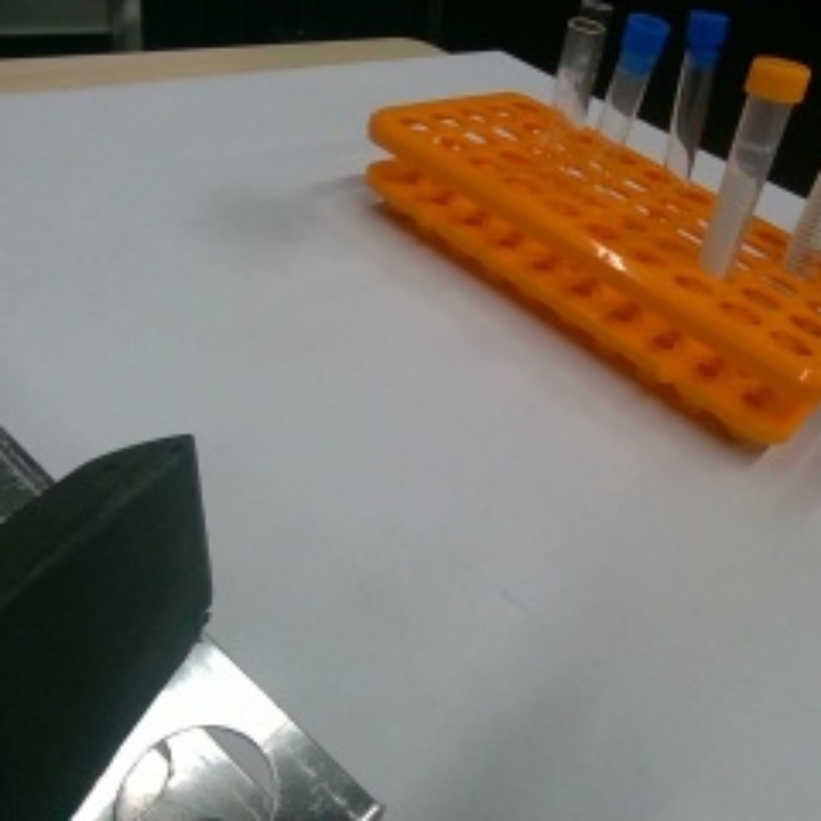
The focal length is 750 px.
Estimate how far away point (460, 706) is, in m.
0.190
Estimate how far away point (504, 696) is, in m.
0.195
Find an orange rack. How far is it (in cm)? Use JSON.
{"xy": [572, 220], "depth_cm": 31.7}
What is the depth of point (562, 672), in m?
0.206
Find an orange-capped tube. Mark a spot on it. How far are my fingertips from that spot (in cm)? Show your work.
Where the fingertips would meet: pixel (562, 460), depth ≈ 11.4 cm
Orange-capped tube: pixel (778, 76), depth ≈ 26.1 cm
Ahead = object depth - fingertip depth = 26.1 - 11.4 = 14.7 cm
Right of the fingertips ≈ 8.9 cm
Down from the fingertips ≈ -12.6 cm
Straight-line distance = √(ahead² + right² + down²) = √(14.7² + 8.9² + (-12.6)²) = 21.3 cm
